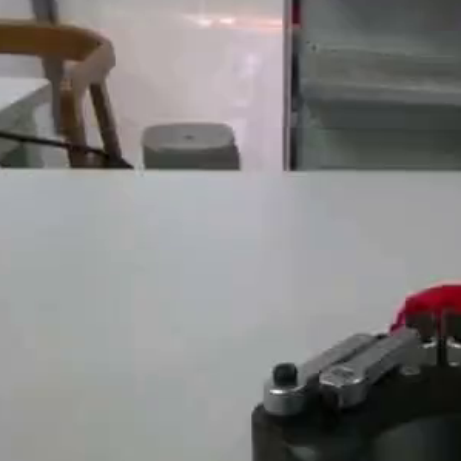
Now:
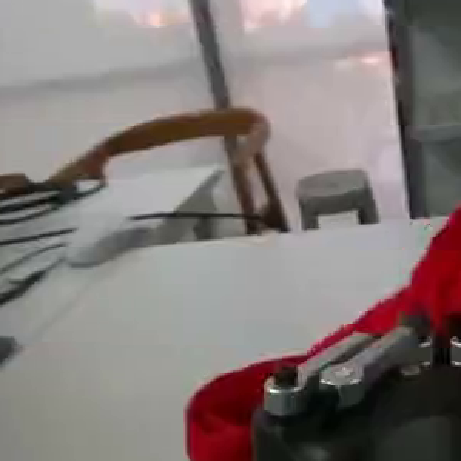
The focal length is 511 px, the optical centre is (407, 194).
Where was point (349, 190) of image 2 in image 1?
[210, 145]
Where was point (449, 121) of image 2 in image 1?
[341, 80]
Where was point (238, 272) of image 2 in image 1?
[95, 214]
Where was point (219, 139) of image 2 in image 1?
[39, 61]
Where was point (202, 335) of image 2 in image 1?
[41, 302]
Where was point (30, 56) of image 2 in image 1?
out of view
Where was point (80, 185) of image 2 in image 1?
out of view
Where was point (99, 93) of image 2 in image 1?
out of view
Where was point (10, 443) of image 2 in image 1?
out of view
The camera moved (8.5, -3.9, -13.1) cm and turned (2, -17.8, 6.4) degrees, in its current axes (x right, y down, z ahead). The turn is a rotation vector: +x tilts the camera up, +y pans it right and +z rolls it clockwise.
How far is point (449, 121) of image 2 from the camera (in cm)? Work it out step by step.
Same point in image 1: (341, 80)
Lens distortion: small
With the camera's turn undone = (341, 80) rotated by (-2, 17.8, -6.4) degrees = (489, 97)
Shift in x = 489 − 449 = 40 px
Pixels from centre = 489 − 407 = 82 px
Depth = (focal length × move right − pixels from centre × move ahead) / shift = (511 × 8.5 − 82 × (-13.1)) / 40 = (4343.5 − (-1074.2)) / 40 = 5417.7 / 40 = 135.4 cm
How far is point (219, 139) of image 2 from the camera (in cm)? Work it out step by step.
Same point in image 1: (39, 61)
Lens distortion: too large to triangulate
Depth by eye ≈ 194.0 cm
